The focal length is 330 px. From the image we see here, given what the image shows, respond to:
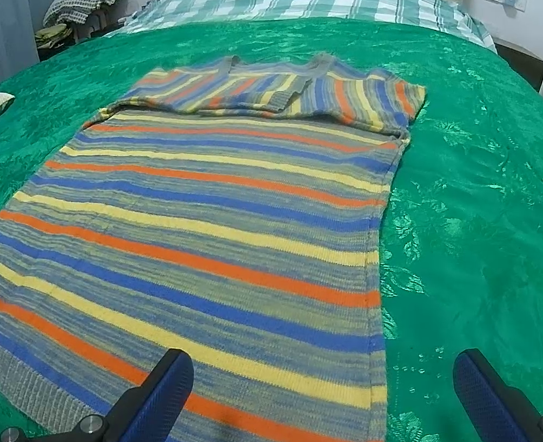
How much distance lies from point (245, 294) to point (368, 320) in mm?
67

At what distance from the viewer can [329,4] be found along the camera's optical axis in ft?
3.614

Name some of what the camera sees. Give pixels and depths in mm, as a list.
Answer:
- checked sheet (308, 1): 1140 mm

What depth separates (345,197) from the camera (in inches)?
9.24

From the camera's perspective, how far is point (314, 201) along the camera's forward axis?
0.763 feet

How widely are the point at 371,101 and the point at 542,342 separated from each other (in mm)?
308

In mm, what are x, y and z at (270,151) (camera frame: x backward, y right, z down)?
(-286, -2, -60)

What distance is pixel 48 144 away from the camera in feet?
1.207

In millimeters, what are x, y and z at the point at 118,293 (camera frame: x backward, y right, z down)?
(-182, -93, 41)

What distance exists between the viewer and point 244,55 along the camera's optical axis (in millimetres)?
547

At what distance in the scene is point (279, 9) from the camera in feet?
3.739

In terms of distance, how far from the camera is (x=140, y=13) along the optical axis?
1.550 m

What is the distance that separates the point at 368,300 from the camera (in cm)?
16.9

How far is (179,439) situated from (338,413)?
74 millimetres

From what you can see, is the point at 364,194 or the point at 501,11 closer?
the point at 364,194

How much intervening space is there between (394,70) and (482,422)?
20.29 inches

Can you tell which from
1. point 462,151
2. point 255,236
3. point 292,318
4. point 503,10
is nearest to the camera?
point 292,318

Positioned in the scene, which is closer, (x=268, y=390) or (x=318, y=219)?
(x=268, y=390)
